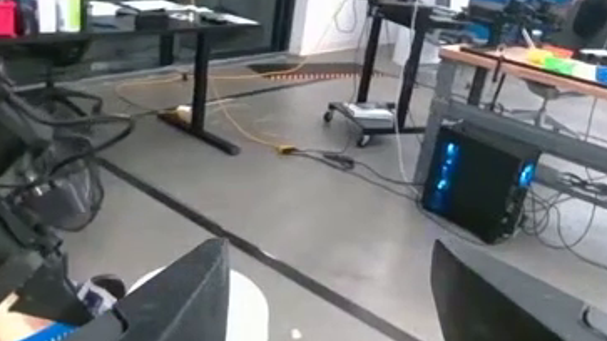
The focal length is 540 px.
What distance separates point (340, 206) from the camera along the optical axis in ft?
9.466

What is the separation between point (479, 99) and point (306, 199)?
4.368ft

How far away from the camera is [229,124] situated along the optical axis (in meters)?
3.710

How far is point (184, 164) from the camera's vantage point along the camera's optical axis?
305.6 centimetres

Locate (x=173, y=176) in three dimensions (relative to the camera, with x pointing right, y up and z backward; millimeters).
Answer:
(-700, -31, -2883)

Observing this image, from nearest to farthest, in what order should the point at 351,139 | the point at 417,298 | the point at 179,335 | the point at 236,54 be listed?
the point at 179,335, the point at 417,298, the point at 351,139, the point at 236,54

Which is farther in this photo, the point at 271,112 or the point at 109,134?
the point at 271,112

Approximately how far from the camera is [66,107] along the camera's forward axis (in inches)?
104.47

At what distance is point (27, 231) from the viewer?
0.474 m

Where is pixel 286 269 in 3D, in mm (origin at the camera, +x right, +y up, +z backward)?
(-71, -419, -2285)

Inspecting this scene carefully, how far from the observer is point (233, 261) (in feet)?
7.472

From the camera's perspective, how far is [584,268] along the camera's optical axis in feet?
8.609

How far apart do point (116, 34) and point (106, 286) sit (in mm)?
1983

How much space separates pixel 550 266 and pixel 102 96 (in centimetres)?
299.1

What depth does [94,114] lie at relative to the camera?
10.975 feet

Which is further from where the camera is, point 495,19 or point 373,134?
point 373,134

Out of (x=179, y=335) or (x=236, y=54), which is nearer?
(x=179, y=335)

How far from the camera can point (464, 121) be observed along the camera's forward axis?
2915 millimetres

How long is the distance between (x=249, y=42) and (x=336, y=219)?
315.0 cm

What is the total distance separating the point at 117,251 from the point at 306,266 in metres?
0.791

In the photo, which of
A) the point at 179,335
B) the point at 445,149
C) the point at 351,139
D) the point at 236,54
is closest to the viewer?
the point at 179,335

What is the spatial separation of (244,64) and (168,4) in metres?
2.198

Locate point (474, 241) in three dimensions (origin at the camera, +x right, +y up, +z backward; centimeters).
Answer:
(85.8, -35.8, -275.2)
